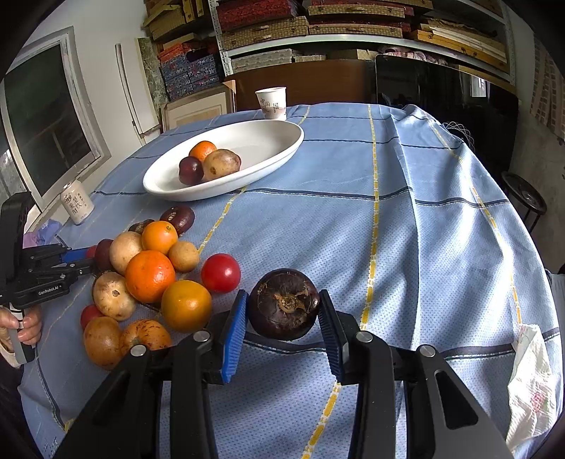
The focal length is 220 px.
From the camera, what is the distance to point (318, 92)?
103.4cm

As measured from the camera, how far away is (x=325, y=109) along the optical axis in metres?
0.48

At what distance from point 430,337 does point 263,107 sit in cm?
52.3

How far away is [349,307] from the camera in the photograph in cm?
13.8

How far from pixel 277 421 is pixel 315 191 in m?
0.22

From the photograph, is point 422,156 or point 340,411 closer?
point 340,411

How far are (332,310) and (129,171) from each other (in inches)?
22.85

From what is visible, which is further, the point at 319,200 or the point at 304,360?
the point at 319,200

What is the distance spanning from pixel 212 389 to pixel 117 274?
13.1 cm

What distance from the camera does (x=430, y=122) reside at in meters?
0.35

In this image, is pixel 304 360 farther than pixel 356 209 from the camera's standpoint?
No

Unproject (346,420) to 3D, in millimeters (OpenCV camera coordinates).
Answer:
(35, 99, 85)

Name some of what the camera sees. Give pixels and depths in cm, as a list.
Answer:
- blue tablecloth (406, 229): 16.5 cm
- dark brown mangosteen (283, 303): 10.9 cm

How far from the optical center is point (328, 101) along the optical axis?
1.06 m

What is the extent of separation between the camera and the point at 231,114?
1.940ft

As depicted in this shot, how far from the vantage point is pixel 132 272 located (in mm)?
143

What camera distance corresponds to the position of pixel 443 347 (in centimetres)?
9.9

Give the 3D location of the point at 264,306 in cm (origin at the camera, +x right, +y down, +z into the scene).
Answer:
(-1.0, 3.4, 10.9)
